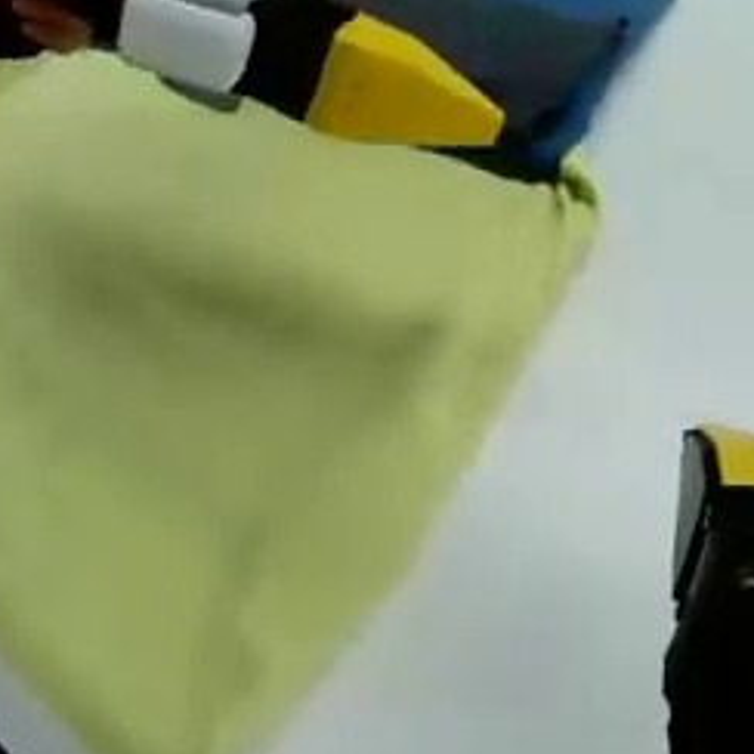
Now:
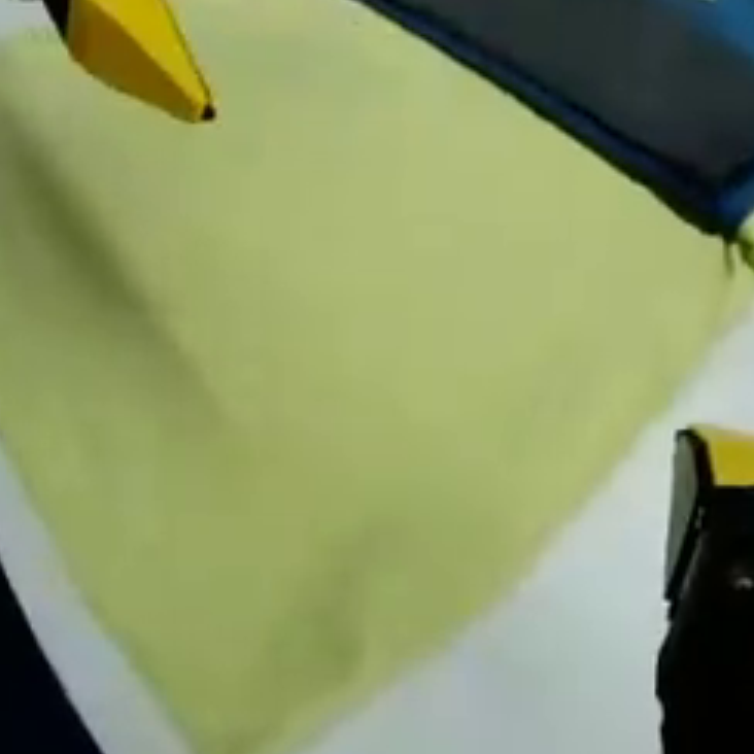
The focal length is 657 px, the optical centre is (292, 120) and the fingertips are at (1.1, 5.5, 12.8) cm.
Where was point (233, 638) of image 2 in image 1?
[145, 667]
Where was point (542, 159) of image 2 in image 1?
[348, 159]
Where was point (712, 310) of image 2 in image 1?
[550, 254]
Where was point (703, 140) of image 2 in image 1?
[506, 99]
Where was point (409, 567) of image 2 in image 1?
[296, 567]
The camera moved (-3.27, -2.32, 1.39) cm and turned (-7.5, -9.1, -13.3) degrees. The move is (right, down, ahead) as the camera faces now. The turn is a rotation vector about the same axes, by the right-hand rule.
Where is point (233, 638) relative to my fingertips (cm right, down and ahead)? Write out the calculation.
In image 1: (145, 667)
Lens distortion: significant, but it mostly cancels in the depth
Without the rotation = (145, 667) rotated by (7.5, 9.1, 13.3) degrees = (161, 491)
Shift in y = 491 - 638 = -147 px
Pixels from centre = 491 - 120 = 371 px
Depth = (focal length * move down - pixels from centre * move ahead) / shift = (657 * (-2.32) - 371 * 1.39) / (-147) = (-1524.24 - 515.69) / (-147) = -2039.93 / (-147) = 13.9 cm
Right of the camera: about -1.6 cm
Down from the camera: about 14.3 cm
From the fingertips = (right, down, depth) - fingertips = (-1.6, 14.3, 13.9) - (1.1, 5.5, 12.8) = (-2.7, 8.8, 1.1) cm
Would closing now pinch that exact spot? no
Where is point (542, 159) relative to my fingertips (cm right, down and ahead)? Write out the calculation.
In image 1: (348, 159)
Lens distortion: too large to triangulate
Estimated depth: about 24.4 cm
Right of the camera: about 9.8 cm
Down from the camera: about 1.5 cm
From the fingertips = (right, down, depth) - fingertips = (9.8, 1.5, 24.4) - (1.1, 5.5, 12.8) = (8.7, -4.0, 11.6) cm
Would closing now pinch that exact spot? no
